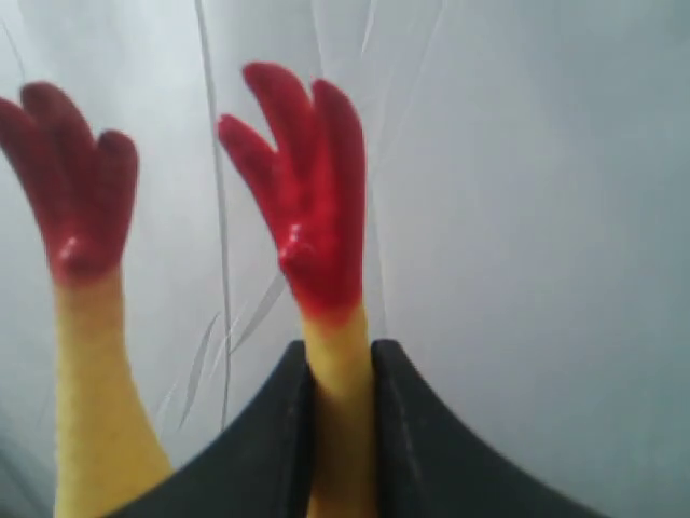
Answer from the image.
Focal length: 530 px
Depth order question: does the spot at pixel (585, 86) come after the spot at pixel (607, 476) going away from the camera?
No
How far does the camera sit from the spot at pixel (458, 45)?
Approximately 390 mm.
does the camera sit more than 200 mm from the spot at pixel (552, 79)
Yes
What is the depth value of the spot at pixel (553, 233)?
410 mm.
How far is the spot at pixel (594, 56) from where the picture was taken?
Roughly 376 mm from the viewpoint.
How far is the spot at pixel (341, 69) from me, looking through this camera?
Roughly 409 mm.
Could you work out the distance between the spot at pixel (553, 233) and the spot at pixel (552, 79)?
About 114 mm apart.
